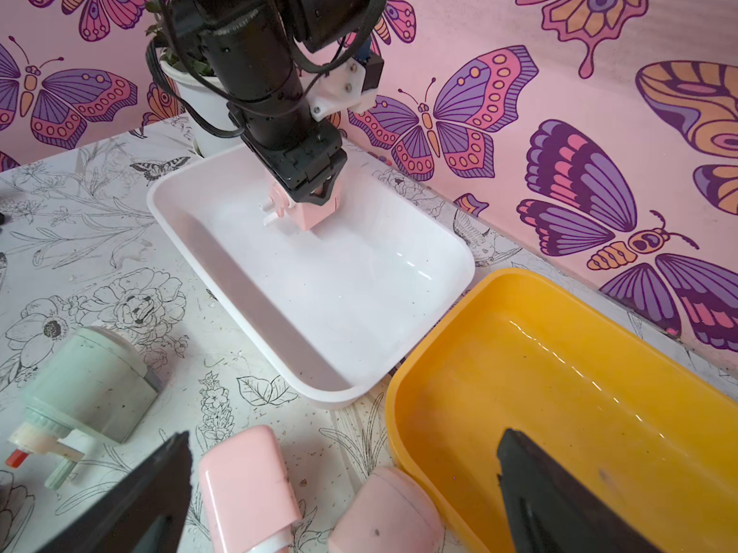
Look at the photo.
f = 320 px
Please compare the yellow storage box at column 588, row 434 and the point at column 163, row 109 and say which is nearer to the camera.
=> yellow storage box at column 588, row 434
The point at column 500, row 402 and the point at column 570, row 115: which is further from the camera?
=> point at column 570, row 115
Guess how far the point at column 80, row 290 is from the lens. Use cm.
=> 35.4
